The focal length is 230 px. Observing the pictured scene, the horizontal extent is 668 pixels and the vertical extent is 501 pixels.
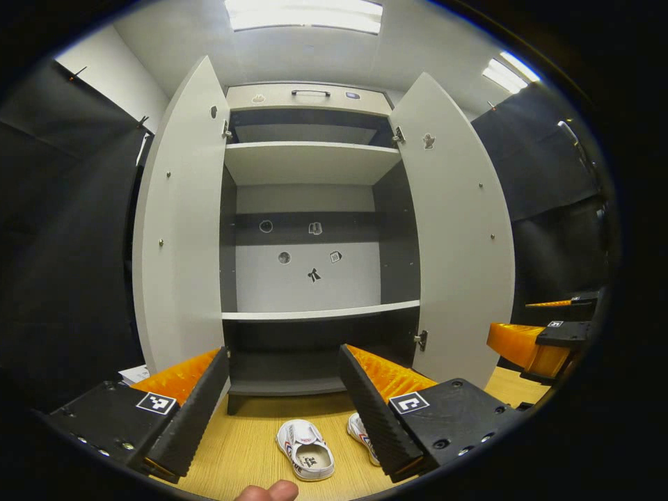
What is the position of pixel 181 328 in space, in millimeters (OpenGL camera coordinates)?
(-200, -122, -230)

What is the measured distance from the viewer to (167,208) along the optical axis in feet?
0.698

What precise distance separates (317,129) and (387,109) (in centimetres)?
24.8

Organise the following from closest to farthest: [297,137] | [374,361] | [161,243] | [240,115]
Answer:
1. [374,361]
2. [161,243]
3. [240,115]
4. [297,137]

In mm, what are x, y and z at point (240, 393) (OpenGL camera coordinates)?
(-183, -355, -355)

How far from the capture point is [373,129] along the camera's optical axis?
63.7 cm

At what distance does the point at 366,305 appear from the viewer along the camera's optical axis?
0.769 meters

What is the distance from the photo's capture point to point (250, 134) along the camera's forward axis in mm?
600

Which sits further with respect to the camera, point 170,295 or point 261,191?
point 261,191

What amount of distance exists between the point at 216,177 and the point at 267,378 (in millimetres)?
543

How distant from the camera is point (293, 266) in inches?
28.37

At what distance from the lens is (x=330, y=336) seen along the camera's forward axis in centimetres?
69.1

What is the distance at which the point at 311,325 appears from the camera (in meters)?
0.679

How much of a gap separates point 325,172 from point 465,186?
1.493 feet

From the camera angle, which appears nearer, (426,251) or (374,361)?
(374,361)

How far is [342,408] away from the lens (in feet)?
1.500

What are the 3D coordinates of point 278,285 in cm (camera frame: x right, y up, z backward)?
(-17.9, -13.2, -70.3)

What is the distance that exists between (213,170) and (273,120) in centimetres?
31.5

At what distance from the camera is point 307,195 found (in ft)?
2.473

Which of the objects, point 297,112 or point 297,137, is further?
point 297,137

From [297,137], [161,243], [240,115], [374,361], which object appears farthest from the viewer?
[297,137]

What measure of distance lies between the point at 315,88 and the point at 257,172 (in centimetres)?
37.5

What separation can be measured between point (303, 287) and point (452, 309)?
0.477 meters
